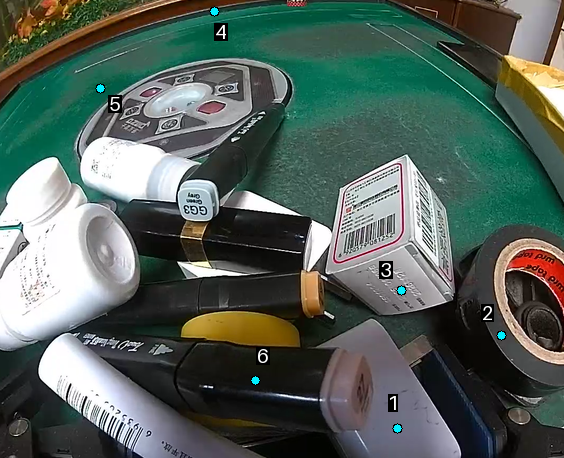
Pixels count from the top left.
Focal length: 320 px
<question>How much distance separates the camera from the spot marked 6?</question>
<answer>~0.062 m</answer>
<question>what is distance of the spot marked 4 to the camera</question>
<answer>~0.512 m</answer>
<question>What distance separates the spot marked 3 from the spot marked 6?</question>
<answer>~0.069 m</answer>
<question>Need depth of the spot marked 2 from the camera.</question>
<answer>~0.082 m</answer>
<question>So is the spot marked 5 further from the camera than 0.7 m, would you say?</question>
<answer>no</answer>
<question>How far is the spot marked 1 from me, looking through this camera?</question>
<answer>~0.071 m</answer>
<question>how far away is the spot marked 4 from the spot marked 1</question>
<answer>~0.669 m</answer>
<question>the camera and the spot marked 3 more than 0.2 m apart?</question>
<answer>no</answer>
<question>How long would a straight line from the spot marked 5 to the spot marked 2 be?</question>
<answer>~0.447 m</answer>
